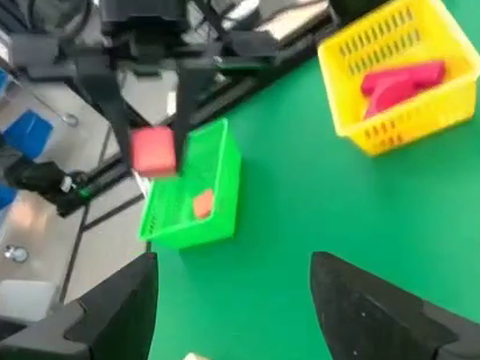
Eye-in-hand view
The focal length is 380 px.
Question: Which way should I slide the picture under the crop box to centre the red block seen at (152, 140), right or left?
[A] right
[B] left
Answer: [A]

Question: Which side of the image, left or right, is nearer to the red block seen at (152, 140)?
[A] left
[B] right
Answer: [A]

